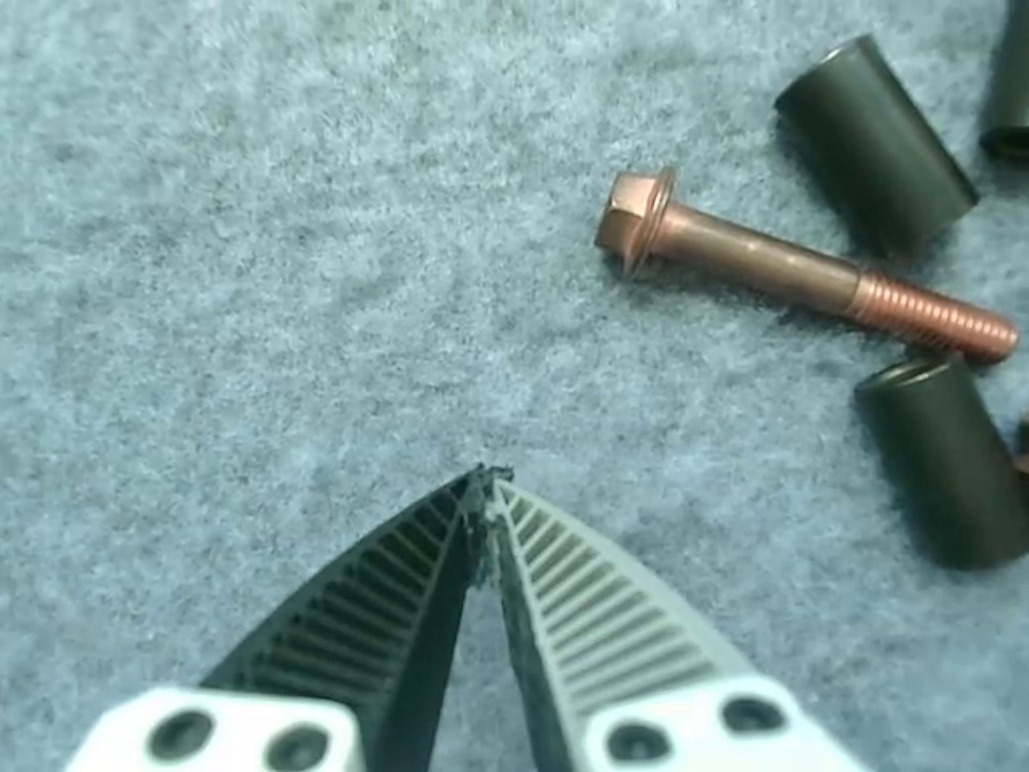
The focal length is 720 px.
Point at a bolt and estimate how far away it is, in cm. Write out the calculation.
Position in the image: (788, 274)
Edges: (605, 209), (957, 299)
Size in the image = √((957 − 605)² + (299 − 209)²) = 363 px
True size ≈ 6.5 cm
Distance = focal length × true size / size in the image = 720 × 6.5 / 363 = 12.9 cm
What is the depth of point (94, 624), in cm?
15.5
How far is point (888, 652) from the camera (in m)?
0.137
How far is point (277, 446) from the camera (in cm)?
15.0
